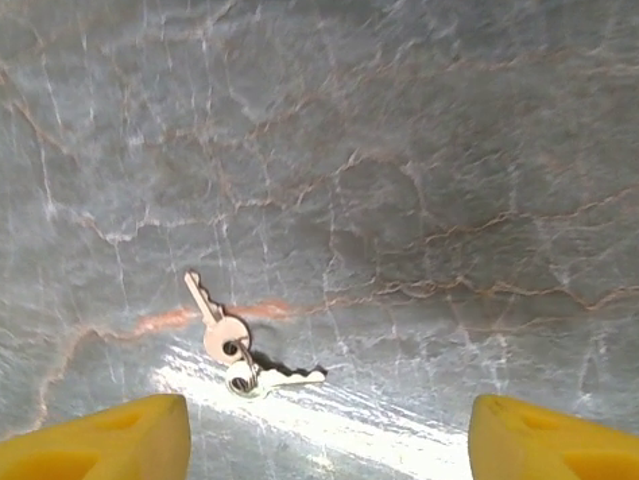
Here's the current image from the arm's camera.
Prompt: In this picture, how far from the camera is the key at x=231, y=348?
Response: 161 millimeters

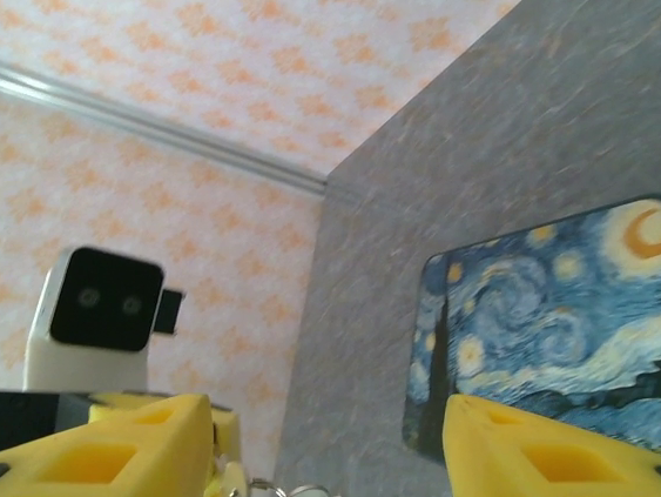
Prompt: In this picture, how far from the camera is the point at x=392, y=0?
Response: 481 millimeters

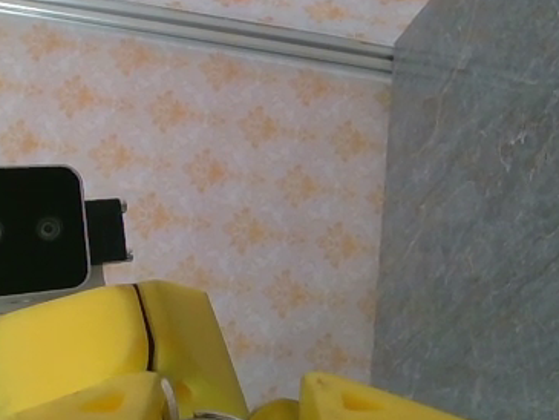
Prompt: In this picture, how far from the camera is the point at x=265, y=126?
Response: 802 millimeters

